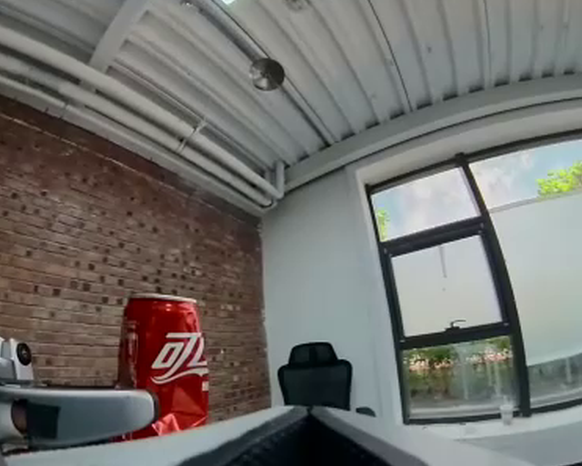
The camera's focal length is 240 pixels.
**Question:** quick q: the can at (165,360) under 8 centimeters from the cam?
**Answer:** No

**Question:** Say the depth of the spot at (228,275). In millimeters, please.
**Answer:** About 1962 millimeters.

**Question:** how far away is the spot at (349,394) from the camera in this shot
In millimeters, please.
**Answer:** The spot at (349,394) sits about 1253 millimeters away.

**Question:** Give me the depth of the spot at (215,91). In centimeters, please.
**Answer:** Looks like 169.3 centimeters.

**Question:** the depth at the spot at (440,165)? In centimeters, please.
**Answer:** Roughly 194.2 centimeters.

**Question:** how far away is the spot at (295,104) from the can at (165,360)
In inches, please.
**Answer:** It comes to 80.9 inches.

